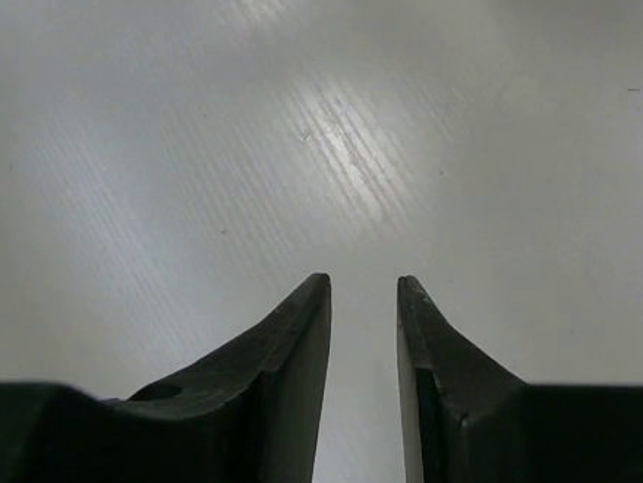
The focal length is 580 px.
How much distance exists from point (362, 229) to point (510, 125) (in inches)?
3.38

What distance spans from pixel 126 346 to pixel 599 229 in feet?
0.742

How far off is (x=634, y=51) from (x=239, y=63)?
0.193 m

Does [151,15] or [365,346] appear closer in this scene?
[365,346]

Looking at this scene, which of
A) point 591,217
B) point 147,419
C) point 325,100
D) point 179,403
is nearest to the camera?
point 147,419

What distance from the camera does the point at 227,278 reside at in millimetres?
276

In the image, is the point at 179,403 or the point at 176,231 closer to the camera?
the point at 179,403

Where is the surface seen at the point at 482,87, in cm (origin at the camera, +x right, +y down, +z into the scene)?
(7.7, -7.4, 26.7)

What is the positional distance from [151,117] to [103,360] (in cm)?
11.8

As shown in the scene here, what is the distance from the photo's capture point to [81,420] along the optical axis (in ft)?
0.134

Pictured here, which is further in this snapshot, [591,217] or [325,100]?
[325,100]

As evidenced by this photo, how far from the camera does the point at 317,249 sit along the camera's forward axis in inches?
10.67

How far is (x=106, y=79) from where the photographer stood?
29.6 cm

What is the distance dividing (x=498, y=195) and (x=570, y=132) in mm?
46

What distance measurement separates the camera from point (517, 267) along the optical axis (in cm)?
25.6

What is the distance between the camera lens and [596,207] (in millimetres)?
254

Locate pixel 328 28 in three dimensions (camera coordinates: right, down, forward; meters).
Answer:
(0.004, -0.106, 0.281)

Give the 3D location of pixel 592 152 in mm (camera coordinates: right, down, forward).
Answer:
(127, -41, 256)

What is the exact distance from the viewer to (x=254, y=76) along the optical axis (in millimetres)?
285

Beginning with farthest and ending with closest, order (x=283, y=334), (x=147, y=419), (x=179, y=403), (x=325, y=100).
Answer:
(x=325, y=100)
(x=283, y=334)
(x=179, y=403)
(x=147, y=419)

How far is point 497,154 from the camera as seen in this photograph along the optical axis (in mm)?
263

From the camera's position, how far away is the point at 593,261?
25.1 centimetres

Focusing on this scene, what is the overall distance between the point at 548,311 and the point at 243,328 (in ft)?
0.458
